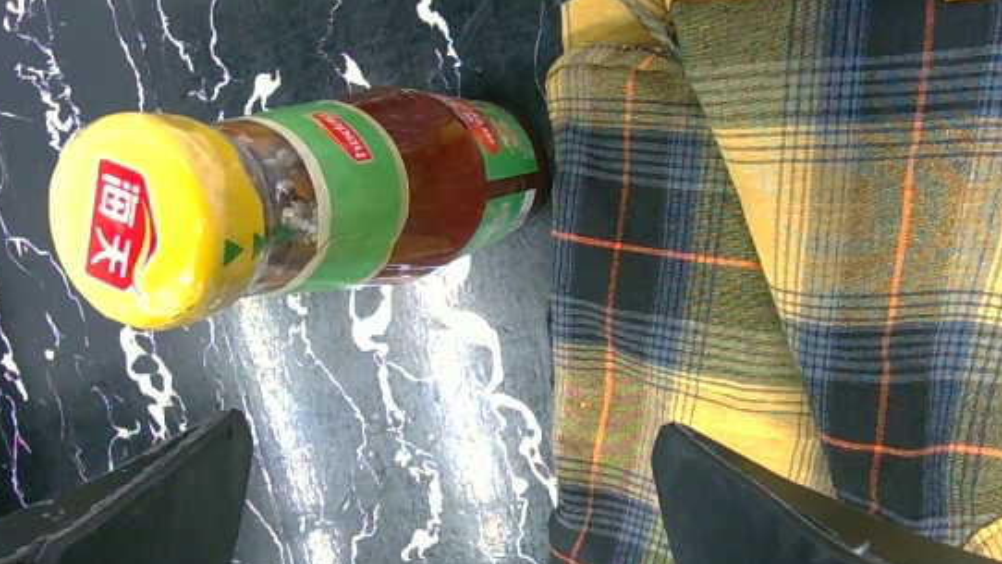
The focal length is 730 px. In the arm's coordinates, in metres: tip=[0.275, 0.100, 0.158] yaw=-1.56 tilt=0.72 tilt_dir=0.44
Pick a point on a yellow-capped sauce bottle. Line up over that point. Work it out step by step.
Yellow-capped sauce bottle: at (183, 217)
Where the gripper would land: (563, 325)
Offset right in the picture ≈ -0.021 m
Offset up in the picture ≈ 0.047 m
Picture right, in the arm's axes = (cos(yaw), sin(yaw)) = (cos(-1.56), sin(-1.56)) = (0.011, -1.000)
Picture up, in the arm's axes = (-sin(yaw), cos(yaw)) = (1.000, 0.011)
Move = offset right × picture right + offset up × picture up = -0.021 × (0.011, -1.000) + 0.047 × (1.000, 0.011) = (0.047, 0.022) m
Target = tip + move = (0.275, 0.100) + (0.047, 0.022) = (0.322, 0.122) m
Distance to move = √(0.047² + 0.022²) = 0.052 m
Lined up before the move (within 0.02 m)? 0.052 ≥ 0.02, so no
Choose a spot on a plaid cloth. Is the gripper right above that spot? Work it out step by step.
Plaid cloth: at (797, 141)
Where the gripper would land: (563, 325)
Offset right in the picture ≈ 0.070 m
Offset up in the picture ≈ 0.062 m
Picture right, in the arm's axes = (cos(yaw), sin(yaw)) = (cos(-1.56), sin(-1.56)) = (0.011, -1.000)
Picture up, in the arm's axes = (-sin(yaw), cos(yaw)) = (1.000, 0.011)
Move = offset right × picture right + offset up × picture up = 0.070 × (0.011, -1.000) + 0.062 × (1.000, 0.011) = (0.063, -0.069) m
Target = tip + move = (0.275, 0.100) + (0.063, -0.069) = (0.338, 0.031) m
Distance to move = √(0.063² + (-0.069)²) = 0.093 m
Lined up (within 0.02 m)? 0.093 ≥ 0.02, so no
